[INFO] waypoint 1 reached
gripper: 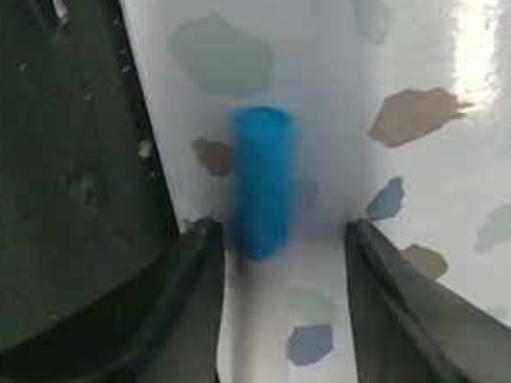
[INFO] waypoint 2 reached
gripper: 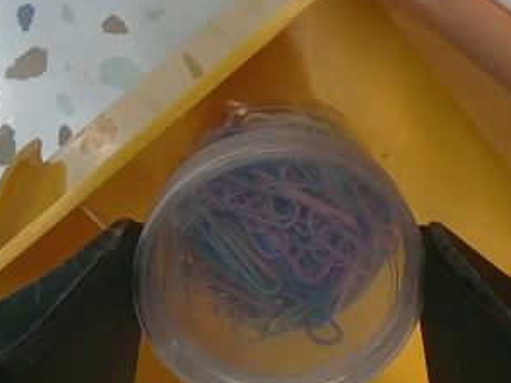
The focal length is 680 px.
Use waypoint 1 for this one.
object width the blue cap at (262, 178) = 0.5 inches.
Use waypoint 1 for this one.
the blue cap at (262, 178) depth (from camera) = 5.4 inches.
